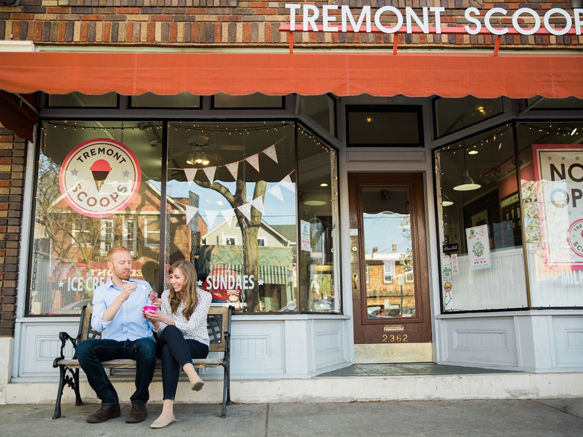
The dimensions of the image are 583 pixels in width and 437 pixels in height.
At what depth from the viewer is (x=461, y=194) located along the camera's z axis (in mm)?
6670

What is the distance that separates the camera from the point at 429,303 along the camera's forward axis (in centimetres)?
675

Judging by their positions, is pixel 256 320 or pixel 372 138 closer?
pixel 256 320

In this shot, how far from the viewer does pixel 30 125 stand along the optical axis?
566 centimetres

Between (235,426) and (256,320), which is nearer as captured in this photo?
(235,426)

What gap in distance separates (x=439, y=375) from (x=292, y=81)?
3196 mm

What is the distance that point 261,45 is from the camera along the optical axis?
568 cm

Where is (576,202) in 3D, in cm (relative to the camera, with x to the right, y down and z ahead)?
(317, -18, 588)

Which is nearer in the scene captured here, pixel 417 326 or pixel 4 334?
pixel 4 334

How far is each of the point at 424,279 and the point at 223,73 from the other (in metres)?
3.77

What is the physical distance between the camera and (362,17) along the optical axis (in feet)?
16.0

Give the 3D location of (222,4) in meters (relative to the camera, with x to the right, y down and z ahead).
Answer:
(-0.74, -2.31, 5.73)

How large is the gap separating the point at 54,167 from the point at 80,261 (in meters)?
1.08

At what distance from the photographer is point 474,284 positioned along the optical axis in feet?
20.7

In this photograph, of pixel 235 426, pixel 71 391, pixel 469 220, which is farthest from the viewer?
pixel 469 220

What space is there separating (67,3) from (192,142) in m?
1.94

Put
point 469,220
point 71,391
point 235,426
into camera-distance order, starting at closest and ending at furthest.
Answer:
point 235,426 → point 71,391 → point 469,220

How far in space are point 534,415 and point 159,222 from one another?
13.5 feet

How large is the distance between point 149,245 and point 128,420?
2.07 m

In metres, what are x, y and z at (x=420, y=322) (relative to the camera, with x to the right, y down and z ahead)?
(1.64, 1.33, 6.74)

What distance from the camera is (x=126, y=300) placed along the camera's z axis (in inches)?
184

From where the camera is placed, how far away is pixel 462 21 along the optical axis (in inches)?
228

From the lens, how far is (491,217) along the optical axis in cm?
626
